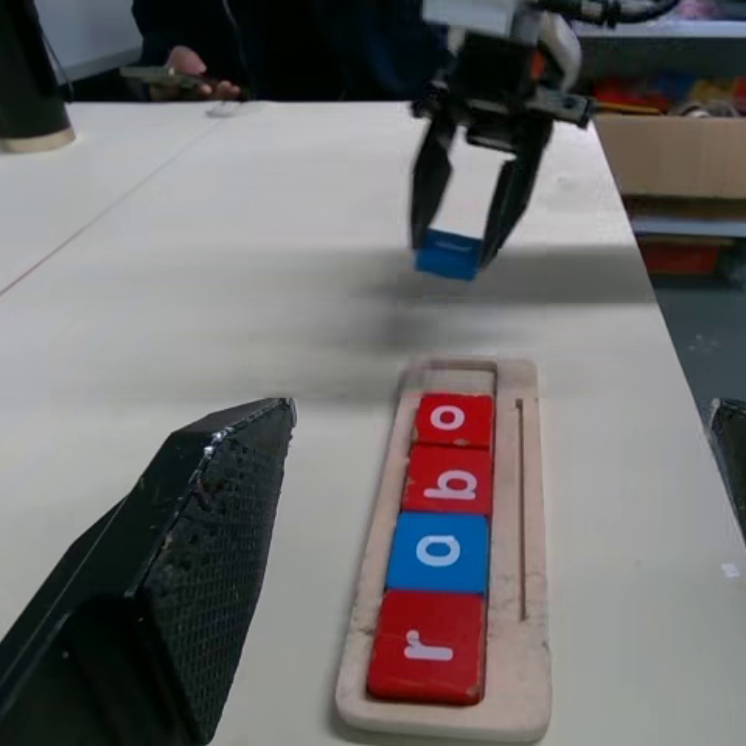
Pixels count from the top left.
From the viewpoint of this photo, the red block seen at (428, 653) is 17 cm away.
The width of the red block seen at (428, 653) is 3 cm.
